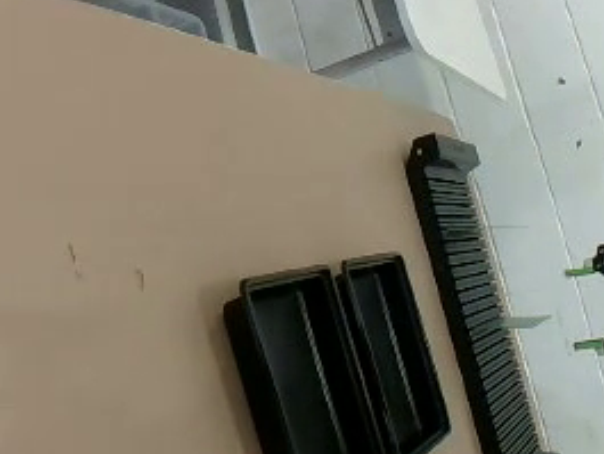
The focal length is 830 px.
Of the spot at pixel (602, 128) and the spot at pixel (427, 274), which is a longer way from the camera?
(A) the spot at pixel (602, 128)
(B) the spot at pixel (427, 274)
A
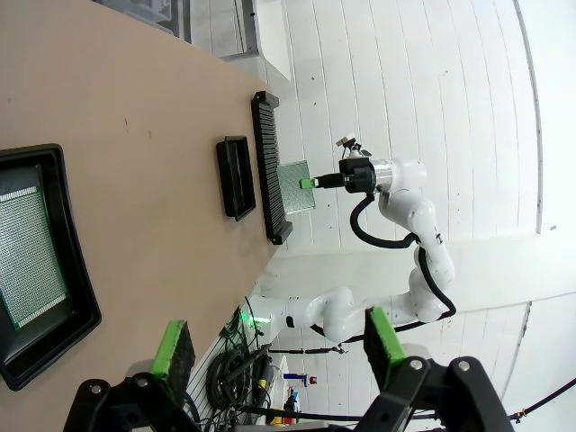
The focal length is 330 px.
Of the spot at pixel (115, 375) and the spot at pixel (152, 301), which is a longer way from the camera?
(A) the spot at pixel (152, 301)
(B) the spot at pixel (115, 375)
A
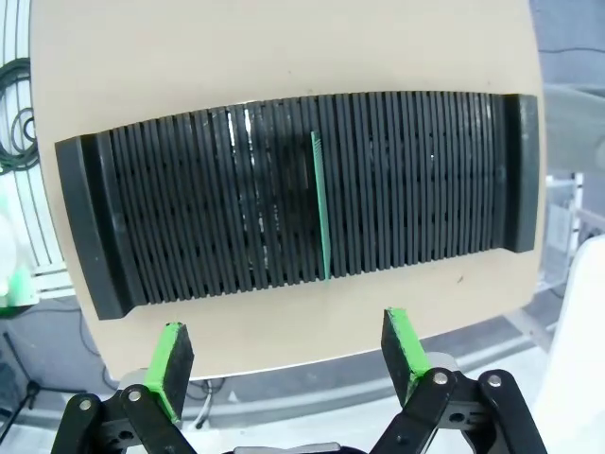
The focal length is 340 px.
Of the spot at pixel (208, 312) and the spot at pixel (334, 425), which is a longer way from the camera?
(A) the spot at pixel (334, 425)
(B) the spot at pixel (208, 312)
A
